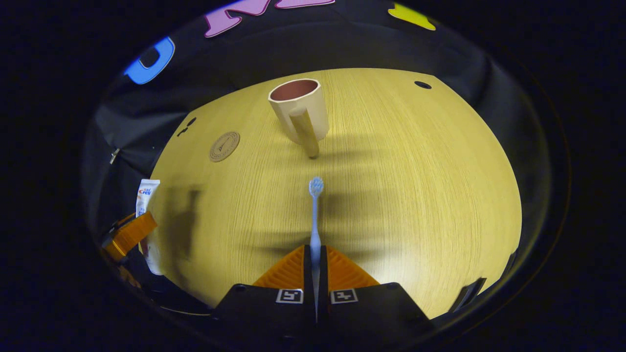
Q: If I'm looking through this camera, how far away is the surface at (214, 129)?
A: 14.6in.
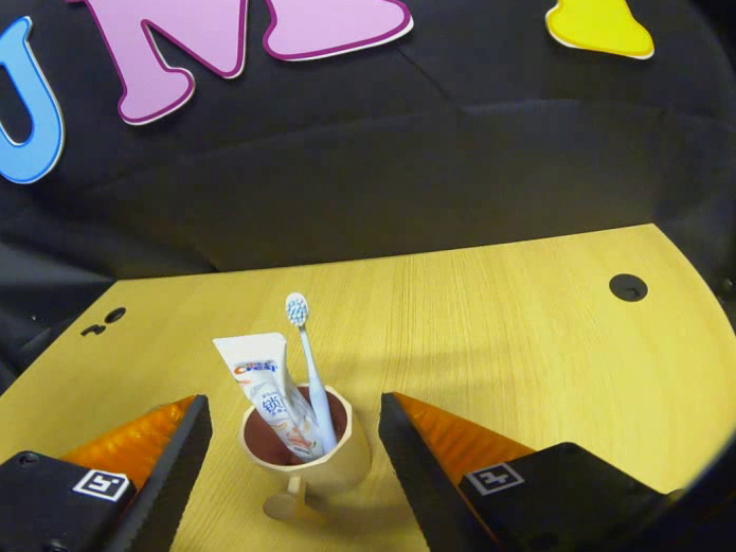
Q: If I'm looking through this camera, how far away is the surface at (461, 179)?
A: 15.3in.
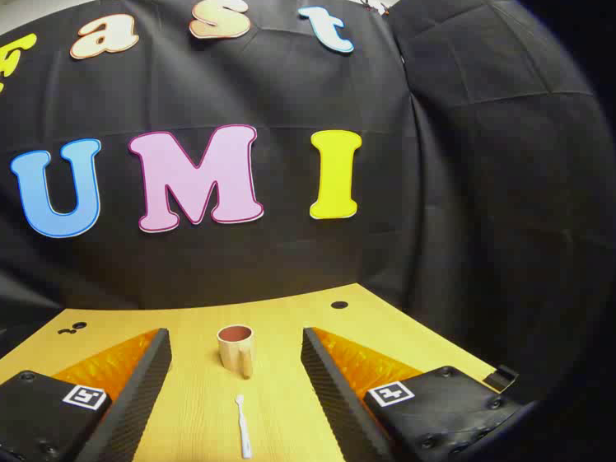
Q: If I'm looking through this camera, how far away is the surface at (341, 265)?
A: 36.2in.
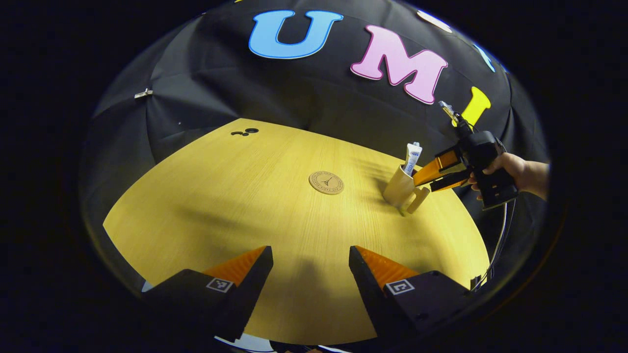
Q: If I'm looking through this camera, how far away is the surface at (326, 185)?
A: 15.6in.
